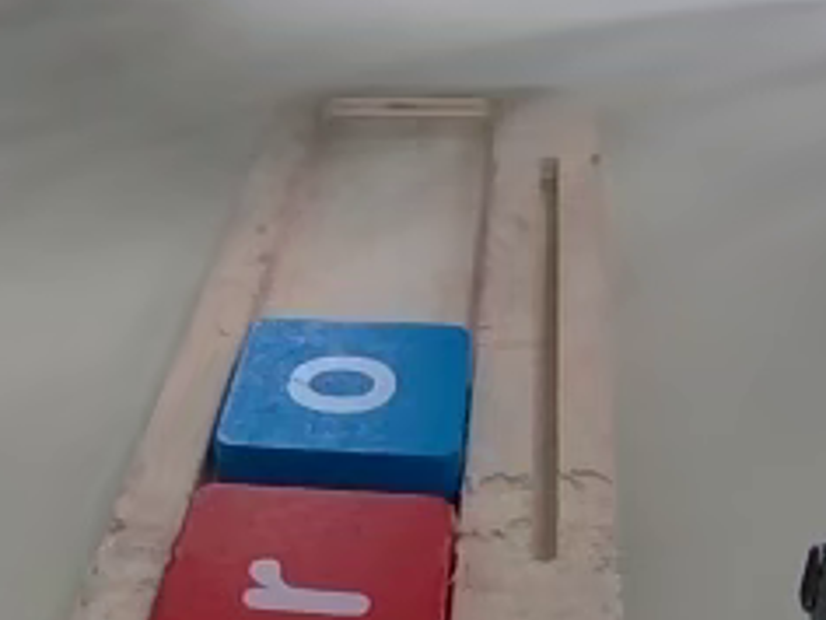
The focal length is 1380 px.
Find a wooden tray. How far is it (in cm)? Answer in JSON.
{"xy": [393, 208], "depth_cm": 22.0}
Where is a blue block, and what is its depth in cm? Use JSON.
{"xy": [337, 404], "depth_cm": 16.8}
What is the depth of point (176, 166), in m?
0.249
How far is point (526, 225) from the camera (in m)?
0.209
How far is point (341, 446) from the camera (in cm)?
16.2
